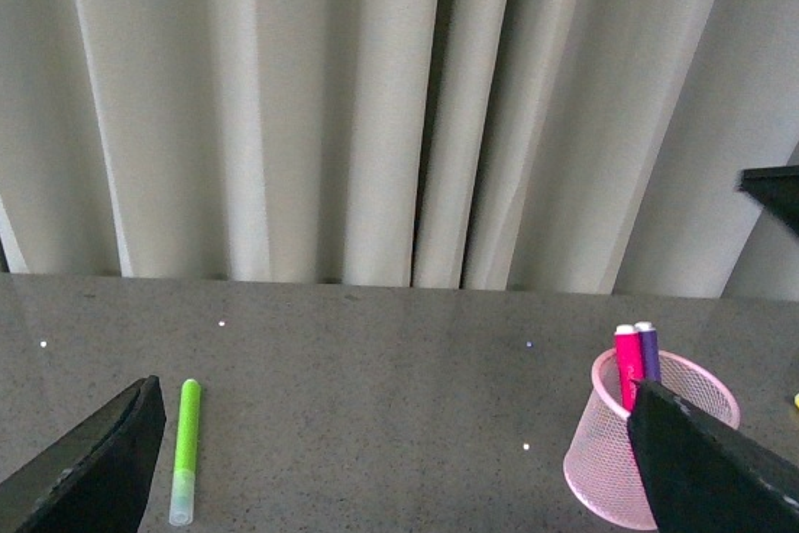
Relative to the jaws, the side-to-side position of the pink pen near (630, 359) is 18 centimeters to the right.
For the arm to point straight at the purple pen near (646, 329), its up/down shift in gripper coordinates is 14 centimeters down.
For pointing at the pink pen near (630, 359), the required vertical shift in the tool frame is down.
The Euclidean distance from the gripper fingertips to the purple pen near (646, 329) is 33 centimeters.
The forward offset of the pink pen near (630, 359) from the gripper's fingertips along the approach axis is 22 centimeters.
